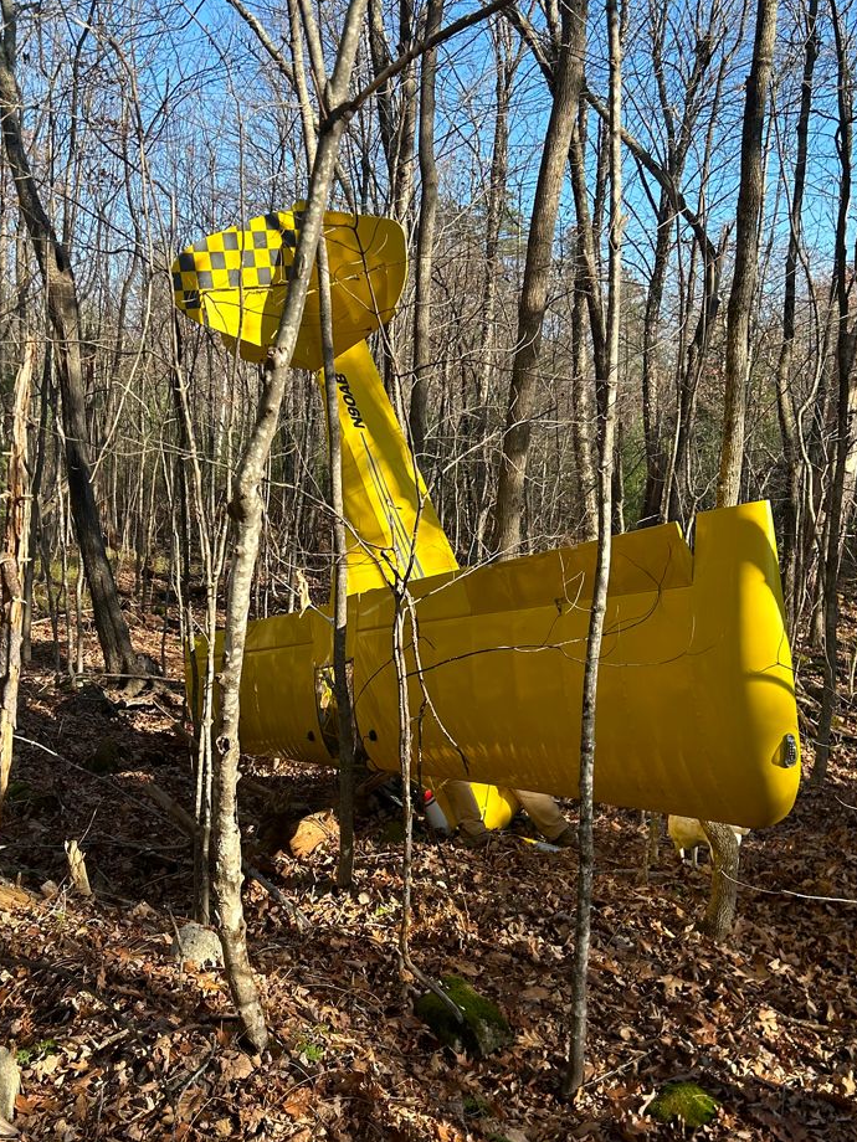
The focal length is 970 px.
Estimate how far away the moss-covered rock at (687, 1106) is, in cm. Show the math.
Opposite edges: (646, 1110), (718, 1110)
Physical size ≈ 35.2 cm
Size in pixels = 718 − 646 = 72 px
Distance = focal length × physical size ÷ size in pixels = 970 × 35.2 ÷ 72 = 474.2 cm
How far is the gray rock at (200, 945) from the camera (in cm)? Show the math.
Opposite edges: (172, 945), (221, 945)
Physical size ≈ 28.8 cm
Size in pixels = 221 − 172 = 49 px
Distance = focal length × physical size ÷ size in pixels = 970 × 28.8 ÷ 49 = 570.1 cm
